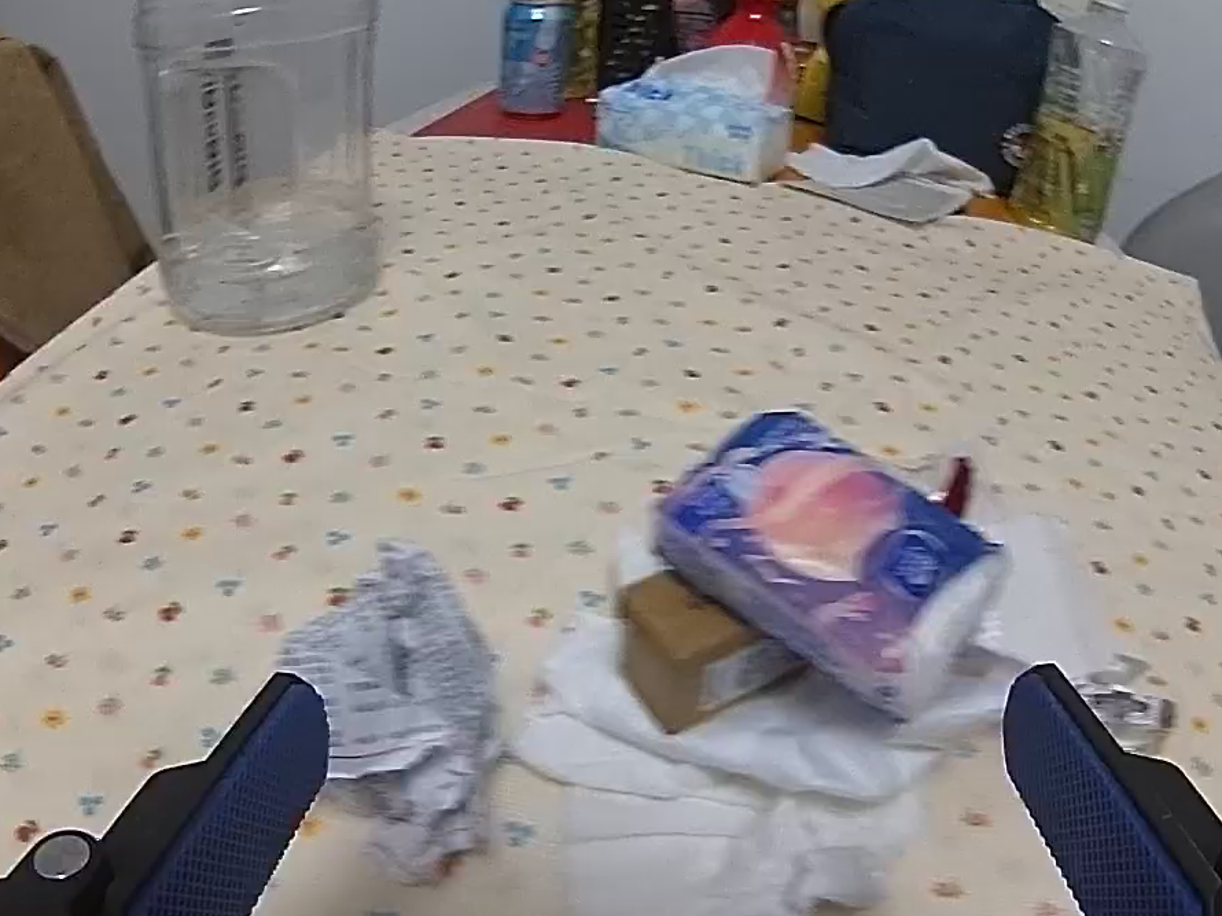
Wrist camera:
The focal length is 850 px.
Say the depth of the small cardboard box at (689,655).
18.3 centimetres.
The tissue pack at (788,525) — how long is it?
7.5 centimetres.
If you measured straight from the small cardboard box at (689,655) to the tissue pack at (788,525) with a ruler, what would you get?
3.7 centimetres.
